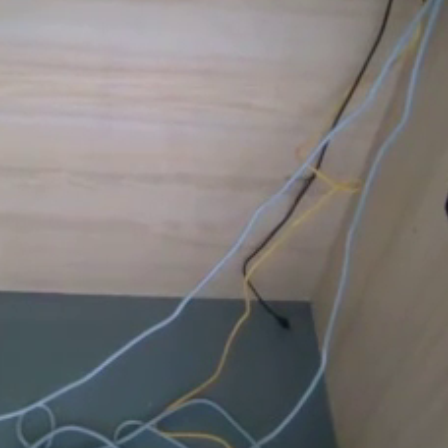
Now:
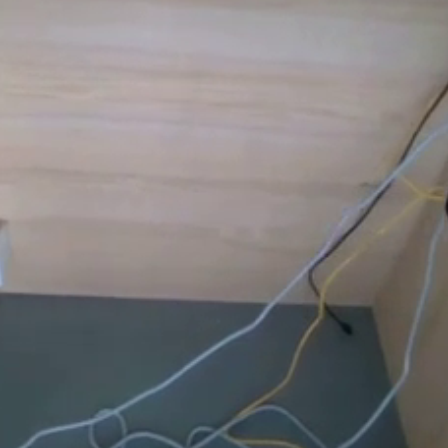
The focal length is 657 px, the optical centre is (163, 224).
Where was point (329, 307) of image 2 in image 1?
[264, 302]
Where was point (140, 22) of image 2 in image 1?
[47, 16]
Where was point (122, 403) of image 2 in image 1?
[46, 396]
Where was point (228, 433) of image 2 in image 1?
[157, 426]
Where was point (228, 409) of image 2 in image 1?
[158, 403]
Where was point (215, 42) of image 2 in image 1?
[123, 35]
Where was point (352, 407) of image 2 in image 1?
[283, 401]
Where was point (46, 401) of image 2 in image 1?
out of view
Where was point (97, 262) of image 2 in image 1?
[31, 257]
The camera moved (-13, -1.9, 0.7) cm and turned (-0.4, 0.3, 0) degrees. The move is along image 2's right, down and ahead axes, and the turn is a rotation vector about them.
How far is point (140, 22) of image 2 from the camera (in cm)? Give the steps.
Same point in image 1: (47, 16)
Lens distortion: small
With the camera's turn undone = (47, 16) rotated by (0.4, -0.3, 0) degrees = (43, 11)
Disparity in x = 43 - 140 = -97 px
Pixels from centre = 43 - 163 = -120 px
Depth = (focal length · move right - pixels from centre · move ahead) / disparity = (657 · (-13) - (-120) · 0.7) / (-97) = (-8541 - (-84)) / (-97) = -8457 / (-97) = 87.2 cm
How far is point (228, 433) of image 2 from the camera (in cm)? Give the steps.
Same point in image 1: (157, 426)
Lens distortion: small
With the camera's turn undone = (157, 426) rotated by (0.4, -0.3, 0) degrees = (154, 421)
Disparity in x = 154 - 228 = -74 px
Pixels from centre = 154 - 163 = -9 px
Depth = (focal length · move right - pixels from centre · move ahead) / disparity = (657 · (-13) - (-9) · 0.7) / (-74) = (-8541 - (-6.3)) / (-74) = -8534.7 / (-74) = 115.3 cm
